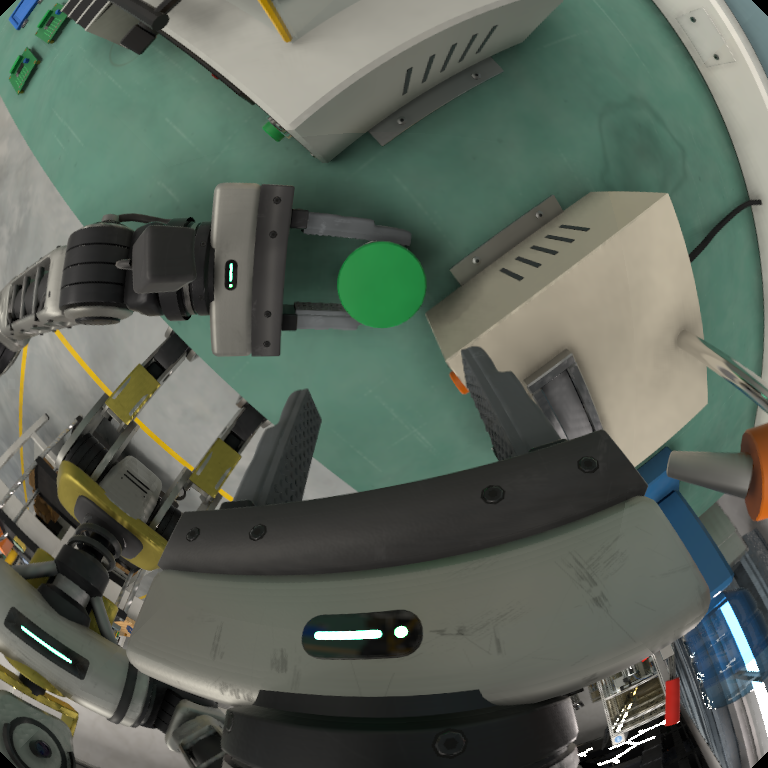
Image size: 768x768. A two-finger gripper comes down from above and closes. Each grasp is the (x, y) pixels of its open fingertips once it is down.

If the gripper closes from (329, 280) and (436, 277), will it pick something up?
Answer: Yes

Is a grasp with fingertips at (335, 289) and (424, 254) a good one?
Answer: Yes

